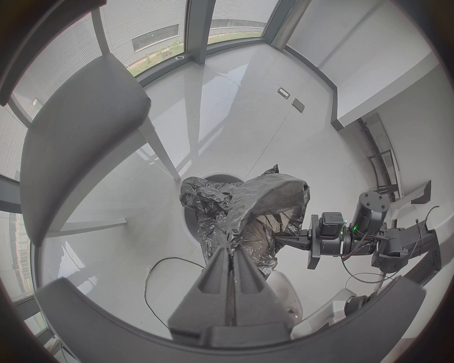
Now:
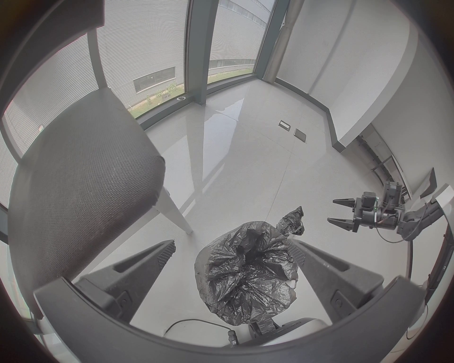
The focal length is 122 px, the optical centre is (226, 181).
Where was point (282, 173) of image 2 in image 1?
[271, 137]
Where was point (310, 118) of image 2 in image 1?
[314, 92]
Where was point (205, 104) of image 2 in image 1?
[204, 63]
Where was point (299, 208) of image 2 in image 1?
[276, 166]
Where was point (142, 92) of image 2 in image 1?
[141, 51]
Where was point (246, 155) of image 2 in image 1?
[238, 115]
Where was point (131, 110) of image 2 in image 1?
[129, 69]
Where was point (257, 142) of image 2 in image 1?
[251, 105]
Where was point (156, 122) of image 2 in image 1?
[154, 80]
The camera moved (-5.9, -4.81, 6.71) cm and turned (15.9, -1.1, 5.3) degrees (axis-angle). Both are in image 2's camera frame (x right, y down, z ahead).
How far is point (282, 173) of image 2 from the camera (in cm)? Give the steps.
In image 1: (271, 137)
Lens distortion: small
Without the rotation = (271, 137) rotated by (-15.9, 1.1, -5.3) degrees = (268, 169)
Parallax in x = 268 - 282 = -14 px
Pixels from centre = 268 - 226 = 42 px
Depth = (focal length * move right - pixels from centre * move ahead) / parallax = (122 * (-5.9) - 42 * 6.71) / (-14) = (-719.8 - 281.82) / (-14) = -1001.62 / (-14) = 71.5 cm
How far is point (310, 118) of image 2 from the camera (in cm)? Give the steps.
In image 1: (314, 92)
Lens distortion: too large to triangulate
Depth: about 124.4 cm
